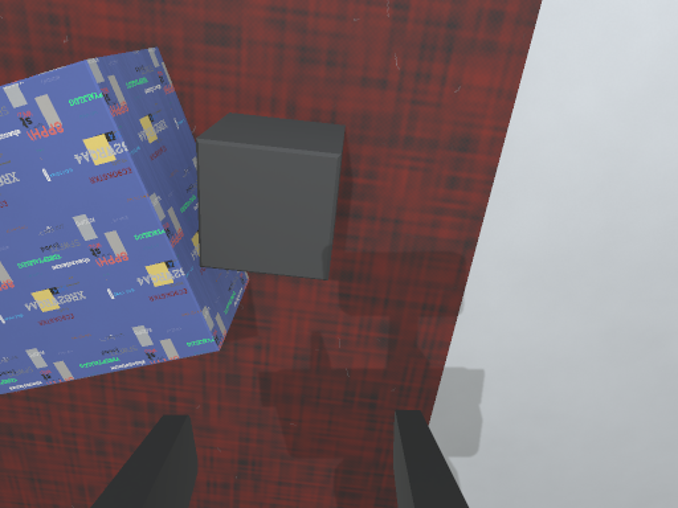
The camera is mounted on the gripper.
Who is nearer to the camera, the box at (x=102, y=226) or the surface at (x=408, y=257)? The box at (x=102, y=226).
Depth comparison between the cube at (x=268, y=195) and the surface at (x=649, y=417): which is farther? The surface at (x=649, y=417).
Checking: how far is the box at (x=102, y=226) from the cube at (x=268, y=195)? I need it in cm. Roughly is fine. 7 cm.
For the log: distance between the surface at (x=408, y=257) and the surface at (x=231, y=142)? I need it in cm. Roughly is fine. 12 cm.
what depth is the surface at (x=231, y=142) at
I need it in cm. Roughly is fine. 20 cm.
distance from camera to the surface at (x=81, y=311)? I need it in cm. Roughly is fine. 22 cm.
Now find how far the surface at (x=81, y=311) is from the surface at (x=400, y=332). I need it in cm. Roughly is fine. 17 cm.
The surface at (x=400, y=332) is how far from the camera? I need it in cm. Roughly is fine. 30 cm.
